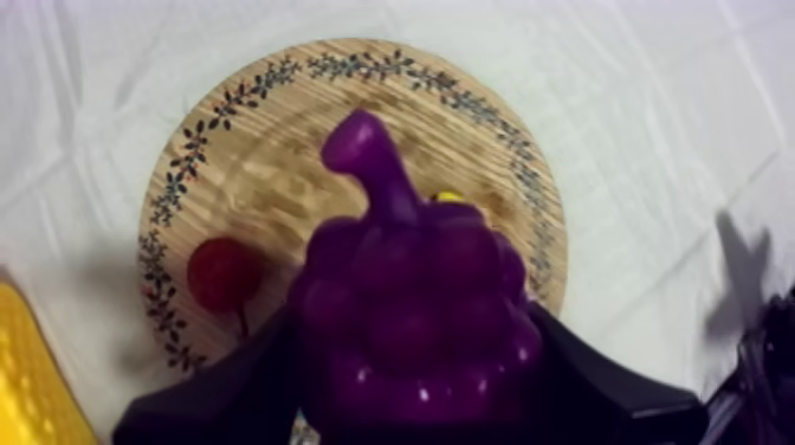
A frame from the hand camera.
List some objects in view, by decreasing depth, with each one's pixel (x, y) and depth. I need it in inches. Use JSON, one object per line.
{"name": "round wooden plate", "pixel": [244, 165], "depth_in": 12.5}
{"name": "red toy cherry", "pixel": [223, 273], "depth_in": 10.6}

